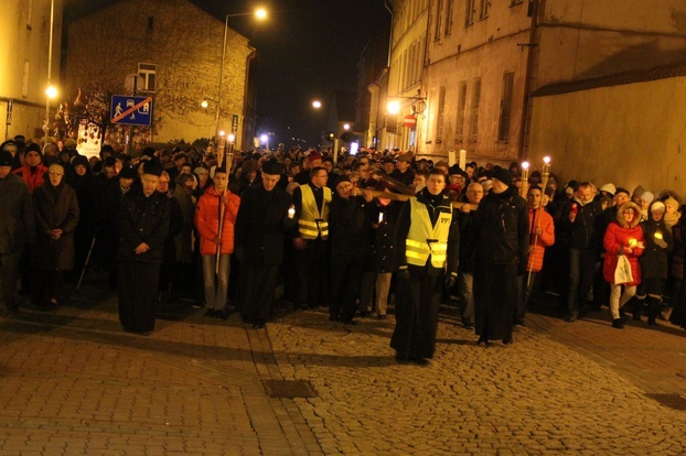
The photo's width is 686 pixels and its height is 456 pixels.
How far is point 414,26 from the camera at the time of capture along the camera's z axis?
4815 centimetres

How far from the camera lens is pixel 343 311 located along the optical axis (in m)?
12.2

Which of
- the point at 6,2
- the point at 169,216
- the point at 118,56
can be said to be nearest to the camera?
the point at 169,216

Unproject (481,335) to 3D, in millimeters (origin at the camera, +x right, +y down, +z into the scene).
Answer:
(1589, 1234, 11238)

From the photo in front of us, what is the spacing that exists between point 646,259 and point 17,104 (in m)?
25.4

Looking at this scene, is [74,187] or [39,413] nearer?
[39,413]

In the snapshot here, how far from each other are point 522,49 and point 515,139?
2.47 m

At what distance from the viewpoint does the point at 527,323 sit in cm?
1324

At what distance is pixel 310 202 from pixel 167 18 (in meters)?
45.1

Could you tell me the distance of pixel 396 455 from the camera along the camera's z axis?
7021 mm

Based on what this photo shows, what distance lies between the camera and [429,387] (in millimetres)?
9124

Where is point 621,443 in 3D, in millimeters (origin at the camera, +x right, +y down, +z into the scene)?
(2150, 1665, 7572)

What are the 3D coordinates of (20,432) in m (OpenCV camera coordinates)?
(-2.21, 1.40, 6.69)

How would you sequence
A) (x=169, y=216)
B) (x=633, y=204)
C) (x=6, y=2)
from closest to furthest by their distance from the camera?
(x=169, y=216) → (x=633, y=204) → (x=6, y=2)

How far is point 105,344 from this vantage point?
9.99 metres

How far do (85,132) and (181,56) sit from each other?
2236 cm

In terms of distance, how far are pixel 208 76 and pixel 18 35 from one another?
2293 cm

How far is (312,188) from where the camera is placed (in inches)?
494

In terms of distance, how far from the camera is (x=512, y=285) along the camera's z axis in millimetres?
11057

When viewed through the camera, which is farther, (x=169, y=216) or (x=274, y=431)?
(x=169, y=216)

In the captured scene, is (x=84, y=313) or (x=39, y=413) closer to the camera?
(x=39, y=413)

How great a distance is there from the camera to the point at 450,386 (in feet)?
30.2

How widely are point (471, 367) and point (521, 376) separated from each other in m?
0.55
